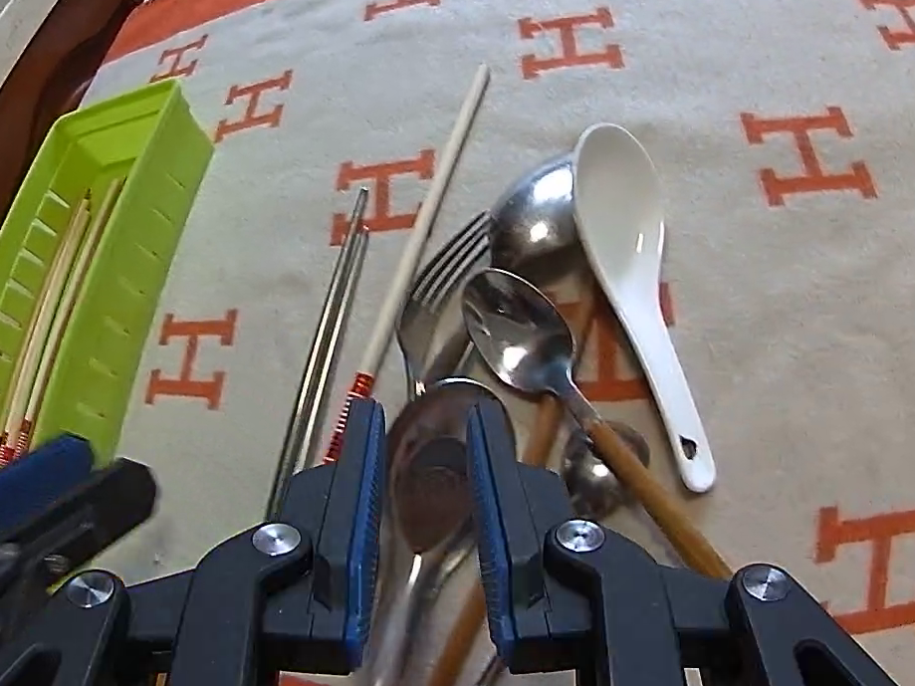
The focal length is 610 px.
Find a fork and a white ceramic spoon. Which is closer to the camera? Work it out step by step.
Fork: at (445, 265), depth ≈ 21.9 cm
White ceramic spoon: at (634, 257), depth ≈ 19.7 cm
Compare the depths: 19.7 < 21.9
Answer: white ceramic spoon
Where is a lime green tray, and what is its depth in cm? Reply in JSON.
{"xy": [124, 235], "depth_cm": 25.5}
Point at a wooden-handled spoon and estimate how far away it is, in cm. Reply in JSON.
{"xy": [518, 331], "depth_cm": 19.2}
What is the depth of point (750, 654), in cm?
5.6
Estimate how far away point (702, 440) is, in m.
0.164
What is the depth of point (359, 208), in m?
0.257
